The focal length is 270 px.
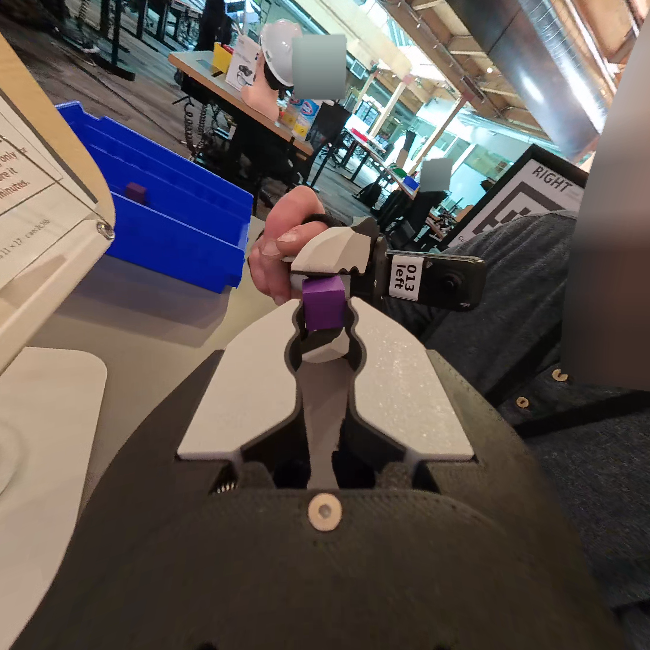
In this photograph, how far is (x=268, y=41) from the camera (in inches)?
48.62

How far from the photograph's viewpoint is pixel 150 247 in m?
0.38

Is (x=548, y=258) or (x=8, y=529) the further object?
(x=548, y=258)

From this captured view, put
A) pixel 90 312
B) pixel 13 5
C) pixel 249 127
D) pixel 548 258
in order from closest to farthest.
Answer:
pixel 90 312
pixel 548 258
pixel 249 127
pixel 13 5

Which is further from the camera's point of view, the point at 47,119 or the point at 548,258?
the point at 548,258

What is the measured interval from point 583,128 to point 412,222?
338.2 centimetres

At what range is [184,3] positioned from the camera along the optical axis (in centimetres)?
434.5

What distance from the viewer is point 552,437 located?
275mm

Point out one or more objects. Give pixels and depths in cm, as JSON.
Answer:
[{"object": "purple cube", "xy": [323, 307], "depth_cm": 13.0}, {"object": "blue box", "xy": [182, 225], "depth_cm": 35.5}]

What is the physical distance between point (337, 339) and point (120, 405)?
0.821ft

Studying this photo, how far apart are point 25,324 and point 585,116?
577.2cm

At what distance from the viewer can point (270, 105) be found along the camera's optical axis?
4.675 ft

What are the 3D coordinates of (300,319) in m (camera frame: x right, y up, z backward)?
(-0.011, 0.002, -0.120)

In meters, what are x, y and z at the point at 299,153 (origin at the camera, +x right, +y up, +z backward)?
(-0.149, 1.009, -1.608)

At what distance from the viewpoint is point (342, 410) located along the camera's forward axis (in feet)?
1.41

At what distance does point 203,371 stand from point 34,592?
23.7 centimetres

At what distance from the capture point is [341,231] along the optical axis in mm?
157

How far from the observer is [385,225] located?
428.4 centimetres
